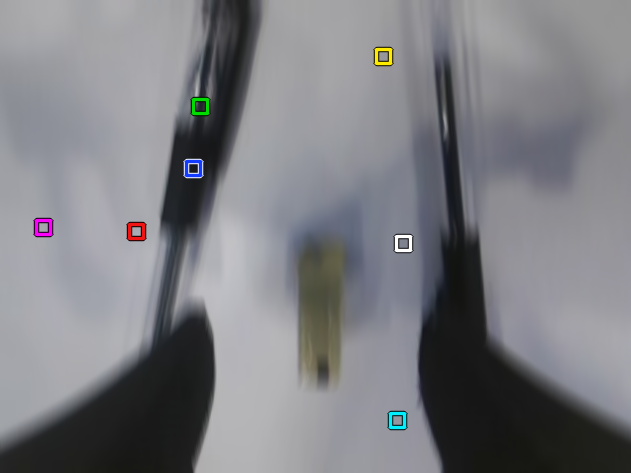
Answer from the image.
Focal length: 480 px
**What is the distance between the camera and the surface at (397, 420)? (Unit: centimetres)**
15.7

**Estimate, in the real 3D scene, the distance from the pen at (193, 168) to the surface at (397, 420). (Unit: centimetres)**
10.2

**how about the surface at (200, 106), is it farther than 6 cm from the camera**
yes

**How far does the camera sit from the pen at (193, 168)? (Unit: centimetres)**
13.0

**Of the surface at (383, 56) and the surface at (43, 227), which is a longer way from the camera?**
surface at (43, 227)

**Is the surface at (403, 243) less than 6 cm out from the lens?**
no

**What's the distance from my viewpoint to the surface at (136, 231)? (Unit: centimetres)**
14.6

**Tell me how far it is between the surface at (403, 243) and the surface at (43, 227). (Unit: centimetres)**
10.9

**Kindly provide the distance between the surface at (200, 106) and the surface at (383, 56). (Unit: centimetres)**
4.9

